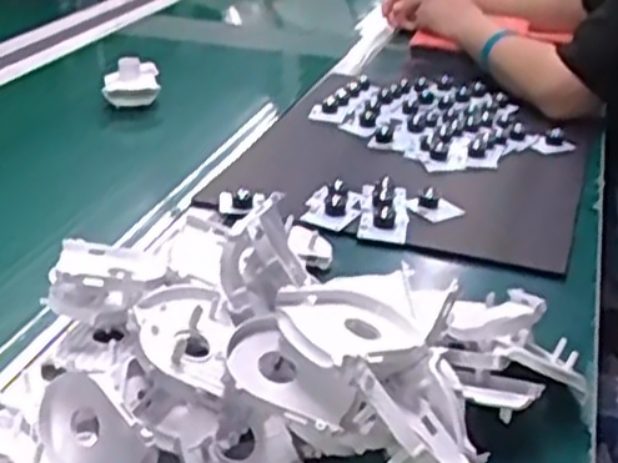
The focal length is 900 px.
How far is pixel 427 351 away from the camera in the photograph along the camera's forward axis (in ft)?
1.78

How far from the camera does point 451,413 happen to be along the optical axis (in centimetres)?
51.8

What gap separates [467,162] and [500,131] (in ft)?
0.20

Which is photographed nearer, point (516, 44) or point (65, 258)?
point (65, 258)

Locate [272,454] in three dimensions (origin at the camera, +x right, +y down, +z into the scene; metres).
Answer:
(-0.021, 0.129, 0.516)

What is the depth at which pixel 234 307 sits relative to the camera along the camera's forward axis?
600 millimetres

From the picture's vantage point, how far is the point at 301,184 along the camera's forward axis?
3.014 ft

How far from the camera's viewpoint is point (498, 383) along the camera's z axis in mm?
620

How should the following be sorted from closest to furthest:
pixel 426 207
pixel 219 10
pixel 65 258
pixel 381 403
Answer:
pixel 381 403 → pixel 65 258 → pixel 426 207 → pixel 219 10

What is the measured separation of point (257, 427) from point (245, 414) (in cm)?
1.1

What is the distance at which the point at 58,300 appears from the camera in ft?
2.06

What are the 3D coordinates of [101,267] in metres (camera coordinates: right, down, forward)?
(-0.154, 0.027, 0.660)

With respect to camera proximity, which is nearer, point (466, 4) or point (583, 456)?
point (583, 456)

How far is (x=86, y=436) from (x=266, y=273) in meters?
0.14

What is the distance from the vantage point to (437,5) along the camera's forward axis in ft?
4.06

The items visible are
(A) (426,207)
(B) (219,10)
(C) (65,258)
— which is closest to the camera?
(C) (65,258)

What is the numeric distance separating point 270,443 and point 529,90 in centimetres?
75.4

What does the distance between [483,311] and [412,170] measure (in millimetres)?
280

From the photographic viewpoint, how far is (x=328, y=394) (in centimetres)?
52.0

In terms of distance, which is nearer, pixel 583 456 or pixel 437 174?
pixel 583 456

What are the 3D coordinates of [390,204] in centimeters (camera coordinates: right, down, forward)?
(7.7, -2.6, 85.9)

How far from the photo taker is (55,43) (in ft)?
4.34

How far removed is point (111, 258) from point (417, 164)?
0.42 meters
